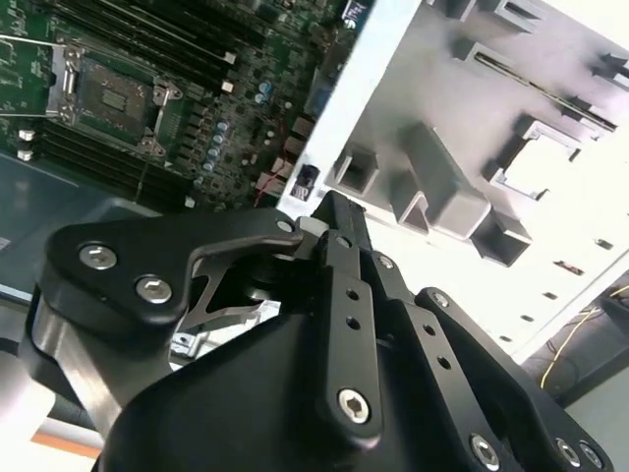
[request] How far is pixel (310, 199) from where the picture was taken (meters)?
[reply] 0.205 m
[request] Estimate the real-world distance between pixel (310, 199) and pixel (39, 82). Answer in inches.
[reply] 11.1 in
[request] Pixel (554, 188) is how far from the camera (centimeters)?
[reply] 37.0 cm
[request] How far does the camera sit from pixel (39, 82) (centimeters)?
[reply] 32.6 cm
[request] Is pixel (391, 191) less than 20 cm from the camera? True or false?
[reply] false
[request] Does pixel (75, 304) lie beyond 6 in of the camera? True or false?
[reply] false
